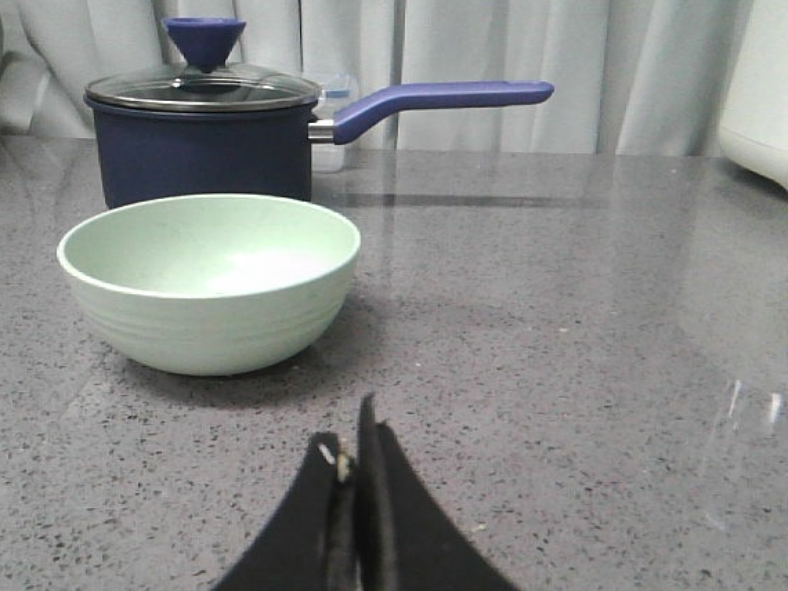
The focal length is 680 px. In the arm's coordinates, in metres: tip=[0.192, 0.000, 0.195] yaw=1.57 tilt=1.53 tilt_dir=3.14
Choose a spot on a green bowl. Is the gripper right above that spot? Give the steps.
Green bowl: at (156, 298)
Spot straight below the gripper: below the image
Gap right in the image ≈ -0.073 m
Gap up in the image ≈ 0.139 m
Image right, in the arm's axes = (cos(yaw), sin(yaw)) = (cos(1.57), sin(1.57)) = (0.001, 1.000)
Image up, in the arm's axes = (-sin(yaw), cos(yaw)) = (-1.000, 0.001)
Move = gap right × image right + gap up × image up = -0.073 × (0.001, 1.000) + 0.139 × (-1.000, 0.001) = (-0.139, -0.073) m
Goal = tip + move = (0.192, 0.000) + (-0.139, -0.073) = (0.053, -0.073) m
Distance to move = √((-0.139)² + (-0.073)²) = 0.157 m
Lined up (within 0.02 m)? 0.157 ≥ 0.02, so no
